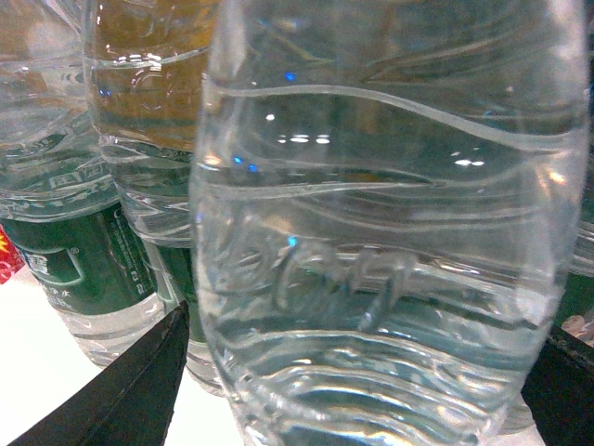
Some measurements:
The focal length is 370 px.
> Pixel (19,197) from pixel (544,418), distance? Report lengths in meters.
0.177m
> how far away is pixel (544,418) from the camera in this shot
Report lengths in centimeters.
The depth is 8.4cm.
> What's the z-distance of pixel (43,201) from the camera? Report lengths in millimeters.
I'd say 135mm.
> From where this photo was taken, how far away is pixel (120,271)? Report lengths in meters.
Pixel (120,271) sits about 0.160m away.
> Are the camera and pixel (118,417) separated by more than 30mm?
yes
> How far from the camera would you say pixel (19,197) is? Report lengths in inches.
Pixel (19,197) sits about 5.3in away.
